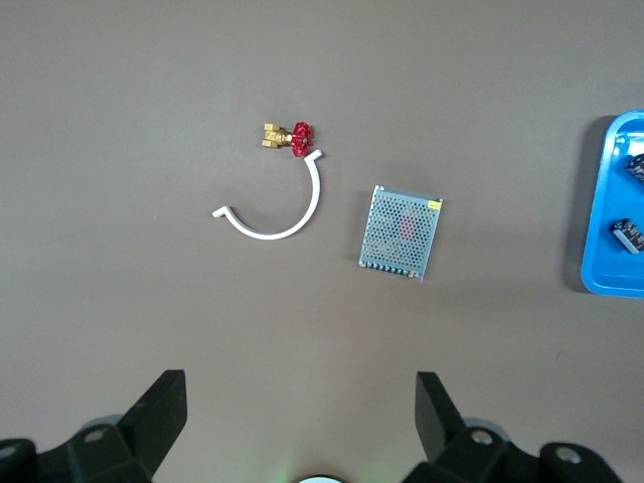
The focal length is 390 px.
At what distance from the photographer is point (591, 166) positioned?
1.887 feet

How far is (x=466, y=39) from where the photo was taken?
1.847 ft

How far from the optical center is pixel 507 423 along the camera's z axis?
0.656 metres

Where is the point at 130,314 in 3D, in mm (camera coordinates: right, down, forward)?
(-348, 123, 692)

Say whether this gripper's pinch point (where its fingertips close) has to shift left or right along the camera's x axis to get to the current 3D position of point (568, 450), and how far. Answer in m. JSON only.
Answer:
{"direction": "right", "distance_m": 0.071}

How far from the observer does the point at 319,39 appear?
58.3 cm

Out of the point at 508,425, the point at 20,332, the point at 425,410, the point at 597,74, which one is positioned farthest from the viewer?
the point at 20,332

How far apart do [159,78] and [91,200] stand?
0.238 metres

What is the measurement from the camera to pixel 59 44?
2.042 ft

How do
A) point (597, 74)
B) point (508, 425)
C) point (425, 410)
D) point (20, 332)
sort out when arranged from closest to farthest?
point (425, 410), point (597, 74), point (508, 425), point (20, 332)

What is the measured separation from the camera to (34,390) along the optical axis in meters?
0.739

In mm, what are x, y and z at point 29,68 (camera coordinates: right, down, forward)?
(-484, -290, 634)

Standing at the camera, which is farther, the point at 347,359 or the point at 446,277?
the point at 347,359

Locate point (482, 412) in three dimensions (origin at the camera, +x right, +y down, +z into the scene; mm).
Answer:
(267, 282, 657)

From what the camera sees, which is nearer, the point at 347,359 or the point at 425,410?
the point at 425,410

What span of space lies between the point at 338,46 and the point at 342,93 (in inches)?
2.64

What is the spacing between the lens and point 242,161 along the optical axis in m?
0.626

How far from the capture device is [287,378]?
2.238 feet

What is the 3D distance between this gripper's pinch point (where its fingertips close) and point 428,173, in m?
0.499

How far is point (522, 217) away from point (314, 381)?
435 mm

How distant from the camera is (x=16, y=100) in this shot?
64.5 cm

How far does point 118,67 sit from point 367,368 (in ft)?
2.103

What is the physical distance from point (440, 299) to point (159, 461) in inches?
22.07

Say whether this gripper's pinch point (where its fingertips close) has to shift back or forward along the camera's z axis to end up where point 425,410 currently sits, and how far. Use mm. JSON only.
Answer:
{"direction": "back", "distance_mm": 27}

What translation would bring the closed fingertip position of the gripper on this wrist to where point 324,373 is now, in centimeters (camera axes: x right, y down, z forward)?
(0.9, 15.9, 50.9)

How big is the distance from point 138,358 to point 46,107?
1.501 ft

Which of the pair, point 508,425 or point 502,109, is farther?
point 508,425
